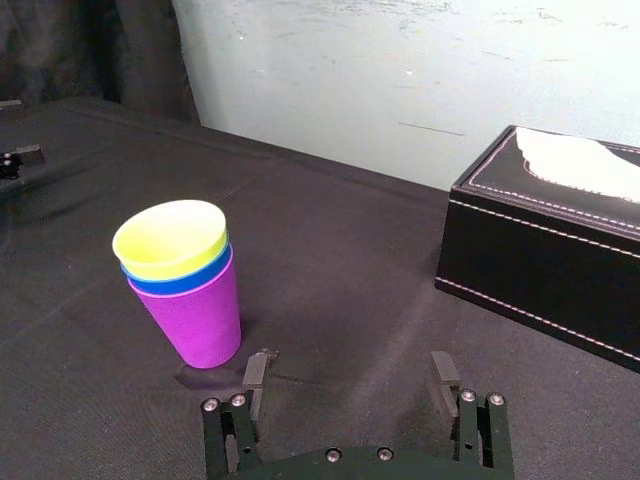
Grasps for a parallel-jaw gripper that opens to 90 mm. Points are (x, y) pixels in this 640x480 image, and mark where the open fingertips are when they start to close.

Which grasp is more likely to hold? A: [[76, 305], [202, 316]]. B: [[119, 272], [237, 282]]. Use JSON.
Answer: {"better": "B", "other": "slips"}

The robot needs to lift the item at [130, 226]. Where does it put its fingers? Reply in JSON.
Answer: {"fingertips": [[112, 293], [248, 245]]}

